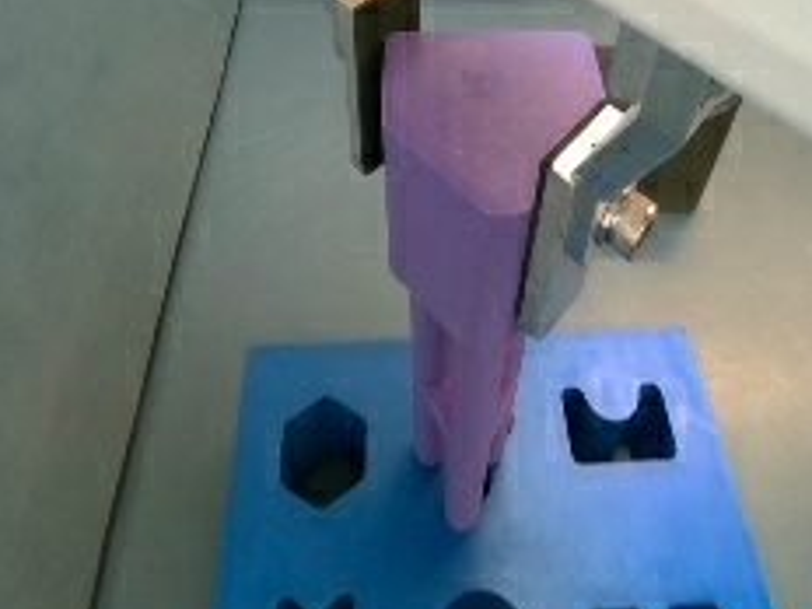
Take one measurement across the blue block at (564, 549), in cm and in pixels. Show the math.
True span ≈ 22.5 cm
Edge pixels: (222, 549), (750, 549)
Span in the image = 750 - 222 = 528 px
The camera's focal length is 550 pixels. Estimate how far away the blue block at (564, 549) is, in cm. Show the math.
Distance from the camera = focal length · true span / span in the image = 550 · 22.5 / 528 = 23.4 cm
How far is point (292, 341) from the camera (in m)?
0.340
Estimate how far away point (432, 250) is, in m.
0.144
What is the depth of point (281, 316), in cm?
34.8
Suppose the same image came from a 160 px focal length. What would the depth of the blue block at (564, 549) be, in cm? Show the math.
Distance from the camera = focal length · true span / span in the image = 160 · 22.5 / 528 = 6.8 cm
